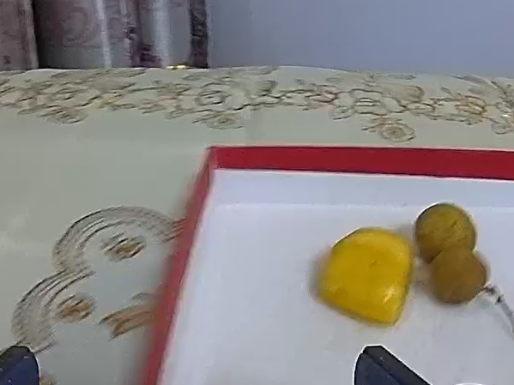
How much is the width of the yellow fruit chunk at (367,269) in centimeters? 3.9 cm
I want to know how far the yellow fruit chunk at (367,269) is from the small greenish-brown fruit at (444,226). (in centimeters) 5.0 cm
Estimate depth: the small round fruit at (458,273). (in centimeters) 26.8 cm
